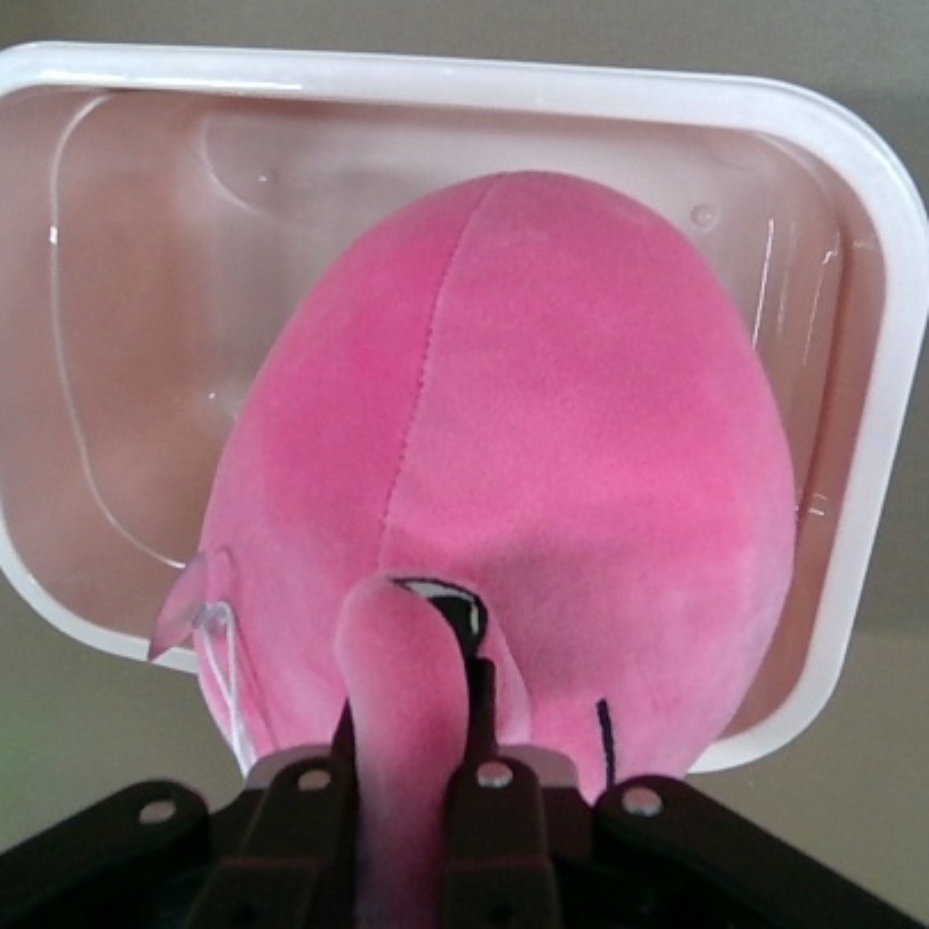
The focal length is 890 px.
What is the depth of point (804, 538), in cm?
29.6
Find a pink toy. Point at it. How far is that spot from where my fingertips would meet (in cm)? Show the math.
Where the fingertips would meet: pixel (425, 706), depth: about 16.4 cm
Pink toy: pixel (511, 408), depth: about 17.4 cm
Ahead = object depth - fingertip depth = 17.4 - 16.4 = 1.0 cm
Right of the fingertips: about 1.6 cm
Down from the fingertips: about -5.5 cm
Straight-line distance = sqrt(ahead^2 + right^2 + down^2) = sqrt(1.0^2 + 1.6^2 + (-5.5)^2) = 5.8 cm
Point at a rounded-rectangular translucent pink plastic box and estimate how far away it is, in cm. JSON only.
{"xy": [140, 207], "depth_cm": 40.0}
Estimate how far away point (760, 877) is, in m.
0.094
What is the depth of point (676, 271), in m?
0.212
